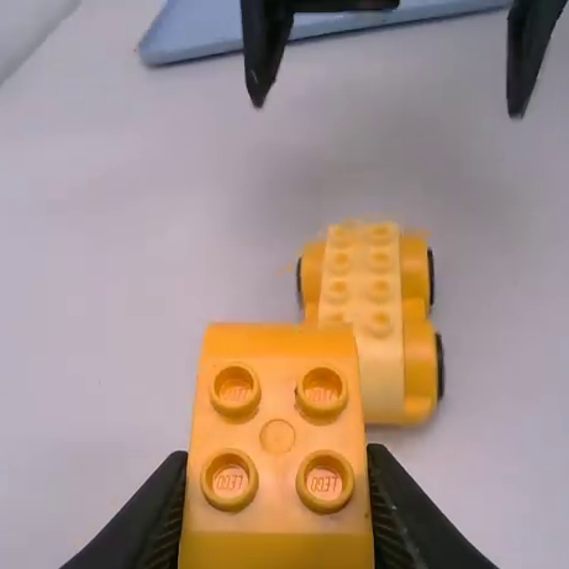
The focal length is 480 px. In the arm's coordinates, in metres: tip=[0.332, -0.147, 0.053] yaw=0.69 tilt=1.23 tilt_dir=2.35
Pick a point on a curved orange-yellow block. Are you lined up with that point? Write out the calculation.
Curved orange-yellow block: at (278, 433)
Where the gripper would land if it went straight down: (277, 475)
Offset right in the image ≈ 0.003 m
Offset up in the image ≈ 0.002 m
Image right, in the arm's axes = (cos(yaw), sin(yaw)) = (cos(0.69), sin(0.69)) = (0.771, 0.637)
Image up, in the arm's axes = (-sin(yaw), cos(yaw)) = (-0.637, 0.771)
Move = offset right · image right + offset up · image up = 0.003 · (0.771, 0.637) + 0.002 · (-0.637, 0.771) = (0.001, 0.003) m
New position = tip + move = (0.332, -0.147) + (0.001, 0.003) = (0.333, -0.144) m
Distance to move = √(0.001² + 0.003²) = 0.003 m
Lined up (within 0.02 m)? 0.003 < 0.02, so yes
